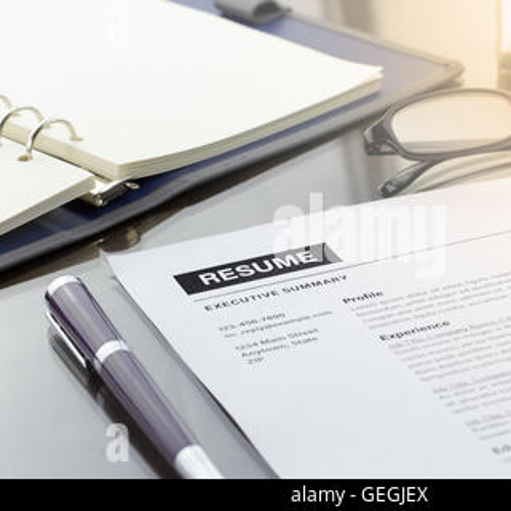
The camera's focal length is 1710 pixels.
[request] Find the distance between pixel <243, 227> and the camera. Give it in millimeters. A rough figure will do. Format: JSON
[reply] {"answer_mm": 677}
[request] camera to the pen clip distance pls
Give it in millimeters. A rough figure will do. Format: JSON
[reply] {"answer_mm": 607}
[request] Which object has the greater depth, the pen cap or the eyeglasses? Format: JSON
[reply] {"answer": "eyeglasses"}
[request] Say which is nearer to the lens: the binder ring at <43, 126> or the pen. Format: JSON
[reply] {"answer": "pen"}
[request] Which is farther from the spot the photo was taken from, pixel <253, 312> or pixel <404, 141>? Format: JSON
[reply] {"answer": "pixel <404, 141>"}
